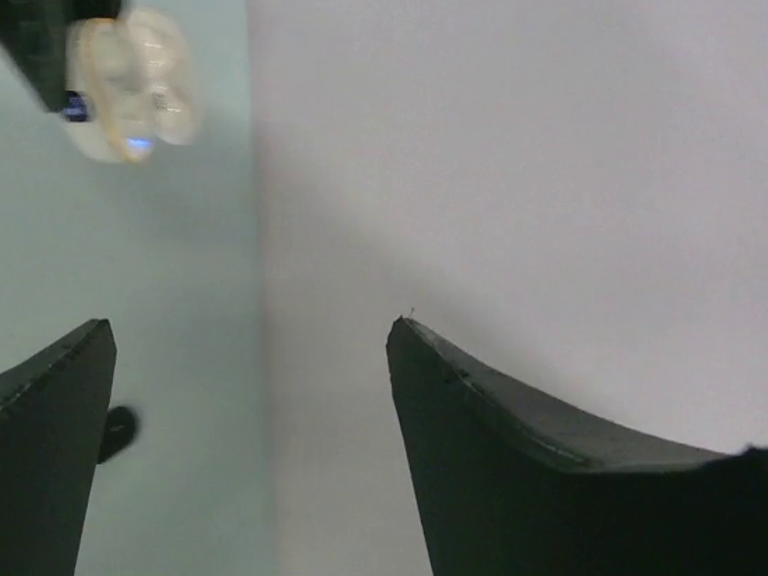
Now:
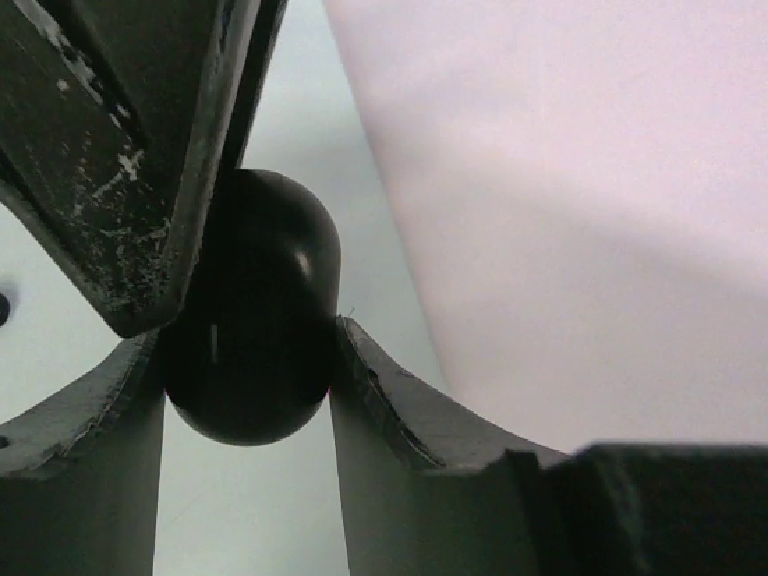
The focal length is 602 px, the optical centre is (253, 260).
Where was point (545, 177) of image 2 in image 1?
[384, 232]
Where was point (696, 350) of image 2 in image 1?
hidden
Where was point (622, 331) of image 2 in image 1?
hidden
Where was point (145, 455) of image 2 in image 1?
on the gripper
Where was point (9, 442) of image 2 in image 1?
on the gripper
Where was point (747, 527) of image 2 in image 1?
on the gripper
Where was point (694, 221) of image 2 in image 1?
[480, 292]
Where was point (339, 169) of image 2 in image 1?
[223, 179]
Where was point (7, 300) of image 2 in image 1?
out of view
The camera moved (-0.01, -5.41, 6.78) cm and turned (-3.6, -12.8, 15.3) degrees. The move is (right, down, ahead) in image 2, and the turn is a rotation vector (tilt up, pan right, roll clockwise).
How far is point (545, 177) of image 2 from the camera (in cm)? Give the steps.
Same point in image 1: (384, 232)
Lens distortion: small
With the camera's turn undone = (384, 232) rotated by (3.6, 12.8, -15.3) degrees = (516, 135)
Parallax in y = 135 - 177 = -42 px
Pixels from centre = 135 - 260 = -125 px
Depth = (focal length * move down - pixels from centre * move ahead) / parallax = (602 * (-5.41) - (-125) * 6.78) / (-42) = (-3256.82 - (-847.5)) / (-42) = -2409.32 / (-42) = 57.4 cm
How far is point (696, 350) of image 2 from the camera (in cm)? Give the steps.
Same point in image 1: hidden, so can't triangulate
Estimated depth: about 52.3 cm
